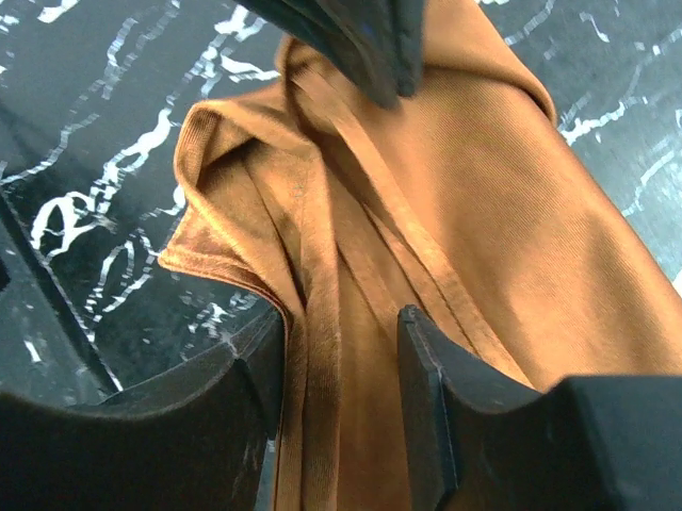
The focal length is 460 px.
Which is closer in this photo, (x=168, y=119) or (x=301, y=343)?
(x=301, y=343)

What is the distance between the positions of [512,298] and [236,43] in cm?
16.2

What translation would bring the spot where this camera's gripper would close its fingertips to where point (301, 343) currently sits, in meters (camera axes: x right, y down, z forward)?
(-0.013, 0.010, 0.004)

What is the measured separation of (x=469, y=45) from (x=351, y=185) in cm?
6.3

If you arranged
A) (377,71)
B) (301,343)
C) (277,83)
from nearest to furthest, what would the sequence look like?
(377,71) < (301,343) < (277,83)

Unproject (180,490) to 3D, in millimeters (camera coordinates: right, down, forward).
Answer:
(-21, 31, 61)

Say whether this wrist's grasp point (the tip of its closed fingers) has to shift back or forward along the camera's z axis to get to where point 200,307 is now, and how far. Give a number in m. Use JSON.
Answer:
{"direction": "forward", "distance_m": 0.043}

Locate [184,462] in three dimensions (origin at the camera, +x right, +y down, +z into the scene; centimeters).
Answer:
(-2.0, 2.7, 6.1)

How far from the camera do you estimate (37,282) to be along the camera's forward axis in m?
0.225

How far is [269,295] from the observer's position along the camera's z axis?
0.155 m

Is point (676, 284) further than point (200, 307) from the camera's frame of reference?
No

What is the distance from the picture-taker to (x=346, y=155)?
0.170m

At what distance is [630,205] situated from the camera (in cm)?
14.8

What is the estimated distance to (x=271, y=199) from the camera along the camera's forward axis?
0.564 ft

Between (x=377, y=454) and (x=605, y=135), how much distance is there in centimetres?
13.4

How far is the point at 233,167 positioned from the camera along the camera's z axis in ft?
0.577

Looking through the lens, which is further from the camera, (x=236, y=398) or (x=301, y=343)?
(x=301, y=343)

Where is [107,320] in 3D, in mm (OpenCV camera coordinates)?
(-102, 29, 205)

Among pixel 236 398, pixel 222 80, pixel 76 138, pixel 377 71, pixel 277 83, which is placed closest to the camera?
pixel 236 398

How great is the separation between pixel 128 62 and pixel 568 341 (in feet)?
0.750

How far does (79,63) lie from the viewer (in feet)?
0.781

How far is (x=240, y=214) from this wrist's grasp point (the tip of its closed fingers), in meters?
0.053

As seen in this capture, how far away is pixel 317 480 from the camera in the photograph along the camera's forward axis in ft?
0.482

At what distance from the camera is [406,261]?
0.163 meters

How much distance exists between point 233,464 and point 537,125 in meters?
0.135

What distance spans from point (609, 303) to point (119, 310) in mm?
190

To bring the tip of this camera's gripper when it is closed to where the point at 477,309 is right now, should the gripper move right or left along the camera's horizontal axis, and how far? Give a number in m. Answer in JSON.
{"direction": "right", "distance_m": 0.046}
